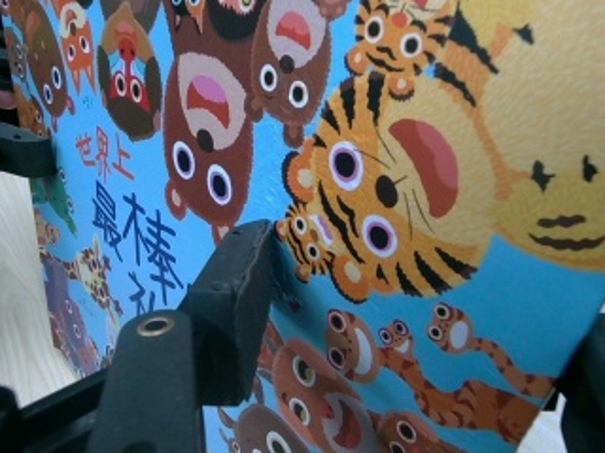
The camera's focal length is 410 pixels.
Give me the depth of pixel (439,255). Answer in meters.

0.073 meters

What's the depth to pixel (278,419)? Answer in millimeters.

123 millimeters

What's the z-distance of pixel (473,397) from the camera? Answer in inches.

2.9 inches

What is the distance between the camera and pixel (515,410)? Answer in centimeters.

6.9 centimeters

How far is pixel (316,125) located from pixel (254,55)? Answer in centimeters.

2.2 centimeters

